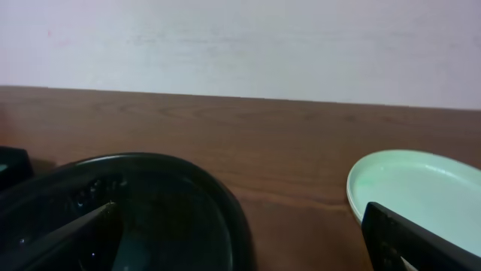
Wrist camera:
Along the approach direction, how far must the gripper still advance to reach the mint-green plate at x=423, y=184 in inches?
=> 7.7 inches
left or right for the mint-green plate
=> right
